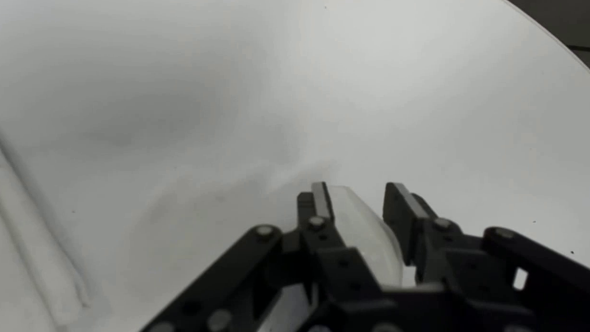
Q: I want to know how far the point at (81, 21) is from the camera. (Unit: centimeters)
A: about 18.3 centimeters
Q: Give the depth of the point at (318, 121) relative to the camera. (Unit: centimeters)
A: about 21.0 centimeters
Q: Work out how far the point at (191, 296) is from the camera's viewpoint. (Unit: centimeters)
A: about 9.0 centimeters
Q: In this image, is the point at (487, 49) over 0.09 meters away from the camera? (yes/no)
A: yes
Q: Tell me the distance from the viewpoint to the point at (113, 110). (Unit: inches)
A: about 7.6 inches
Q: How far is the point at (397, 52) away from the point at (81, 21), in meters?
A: about 0.175 meters
